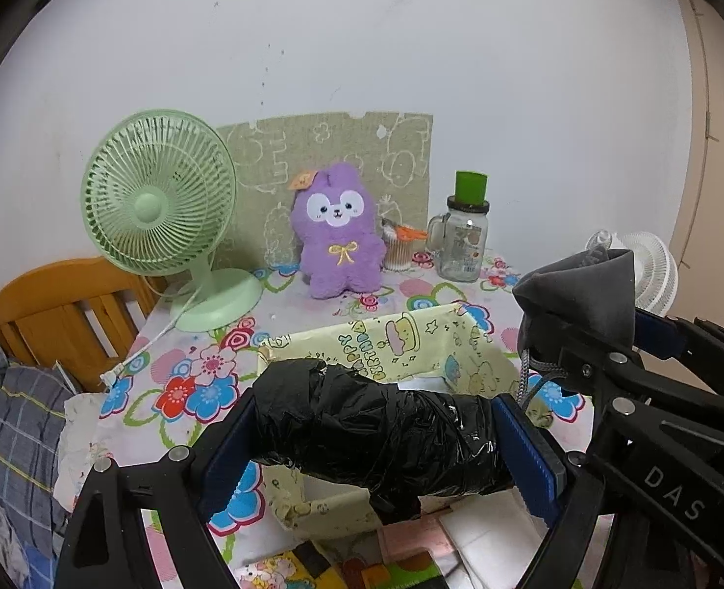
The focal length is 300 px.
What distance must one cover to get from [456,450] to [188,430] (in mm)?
304

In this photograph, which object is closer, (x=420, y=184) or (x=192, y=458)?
(x=192, y=458)

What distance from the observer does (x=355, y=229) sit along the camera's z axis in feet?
1.508

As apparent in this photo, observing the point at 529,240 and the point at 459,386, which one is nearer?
the point at 459,386

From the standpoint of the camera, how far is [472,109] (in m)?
0.478

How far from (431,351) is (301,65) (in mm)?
493

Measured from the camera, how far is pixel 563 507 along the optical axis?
0.044 metres

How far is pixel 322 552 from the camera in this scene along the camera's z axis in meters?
0.159

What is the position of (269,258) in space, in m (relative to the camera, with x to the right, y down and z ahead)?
(-0.184, -0.073, 0.579)

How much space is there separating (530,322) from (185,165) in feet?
1.142

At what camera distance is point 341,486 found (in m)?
0.222

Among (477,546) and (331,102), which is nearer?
(477,546)

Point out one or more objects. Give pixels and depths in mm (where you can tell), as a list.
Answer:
- yellow cartoon-print box [412,349]: 290 mm
- grey pouch [579,290]: 94 mm
- green fan [162,207]: 278 mm
- glass jar [464,241]
- purple plush [339,231]: 452 mm

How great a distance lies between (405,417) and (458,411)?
0.066 ft

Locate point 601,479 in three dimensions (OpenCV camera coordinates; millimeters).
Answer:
(60, 46, 47)

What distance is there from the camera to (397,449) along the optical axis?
0.092 meters

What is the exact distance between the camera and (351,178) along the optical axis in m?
0.488

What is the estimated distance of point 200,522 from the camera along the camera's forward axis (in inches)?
1.76
